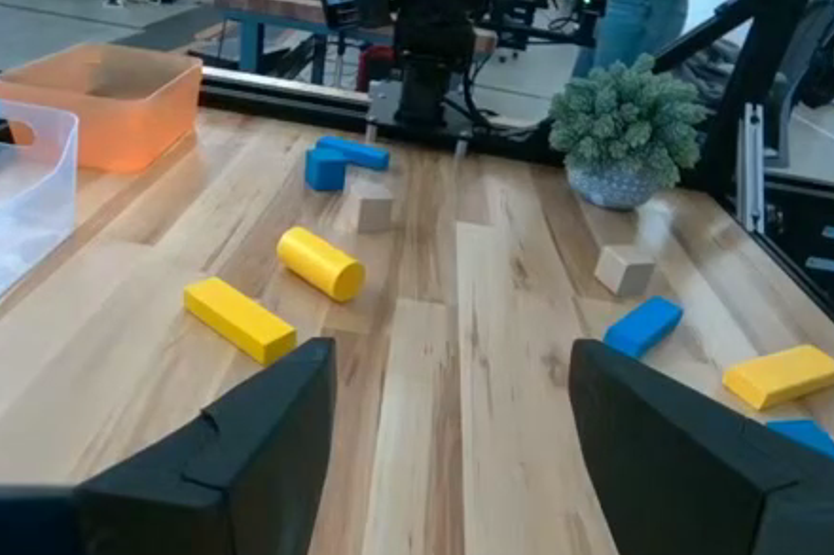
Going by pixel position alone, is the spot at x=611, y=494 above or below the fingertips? Below.
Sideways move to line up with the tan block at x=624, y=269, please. 0.157 metres to the right.
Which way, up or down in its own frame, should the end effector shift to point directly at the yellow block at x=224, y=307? Down.
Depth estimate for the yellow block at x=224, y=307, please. 0.366 metres.
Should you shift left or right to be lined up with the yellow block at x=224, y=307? Left.
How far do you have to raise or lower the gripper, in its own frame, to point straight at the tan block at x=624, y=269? 0.112 metres down.
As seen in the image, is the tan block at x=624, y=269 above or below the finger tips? Above.
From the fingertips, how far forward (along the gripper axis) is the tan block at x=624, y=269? 0.352 metres.
